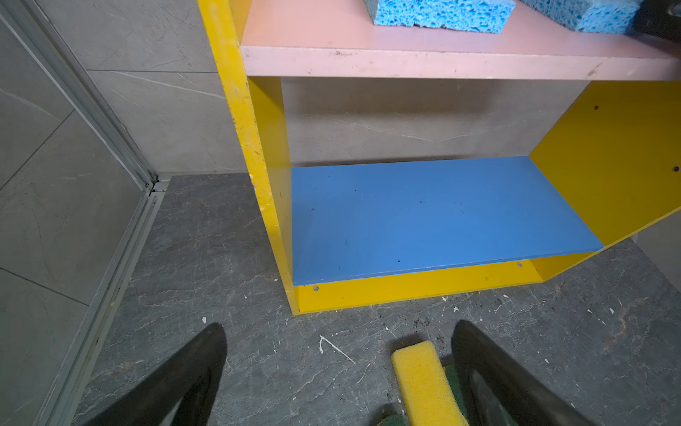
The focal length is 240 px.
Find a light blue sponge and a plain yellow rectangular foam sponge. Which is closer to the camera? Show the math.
Light blue sponge: at (469, 15), depth ≈ 12.9 cm
Plain yellow rectangular foam sponge: at (426, 392), depth ≈ 35.0 cm
Depths: 12.9 < 35.0
Closer: light blue sponge
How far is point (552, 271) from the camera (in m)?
0.462
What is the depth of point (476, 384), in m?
0.082
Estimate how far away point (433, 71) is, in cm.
12.2
